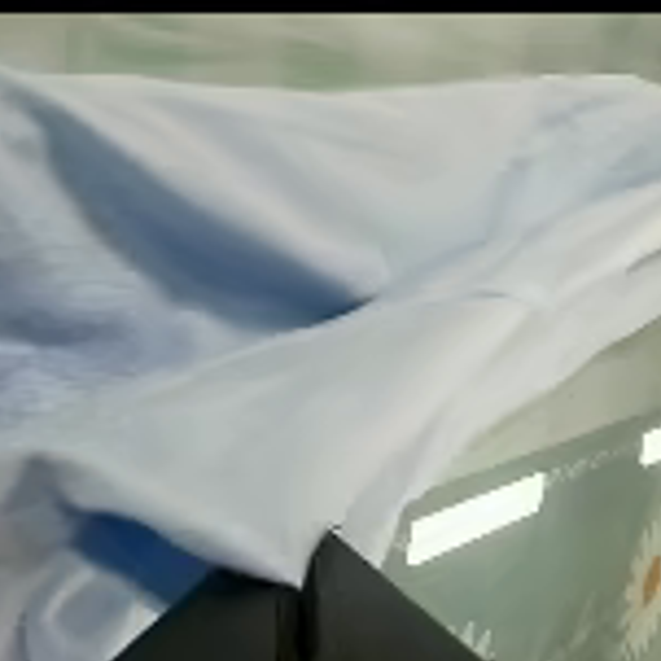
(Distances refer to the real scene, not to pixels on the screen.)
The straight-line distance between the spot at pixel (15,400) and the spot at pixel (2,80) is 7 centimeters.
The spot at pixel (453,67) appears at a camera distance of 40 centimeters.
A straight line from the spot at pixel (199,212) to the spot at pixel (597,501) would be 40 centimeters long.
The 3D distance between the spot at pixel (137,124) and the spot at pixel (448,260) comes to 16 centimeters.
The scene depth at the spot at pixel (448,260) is 40 centimeters.
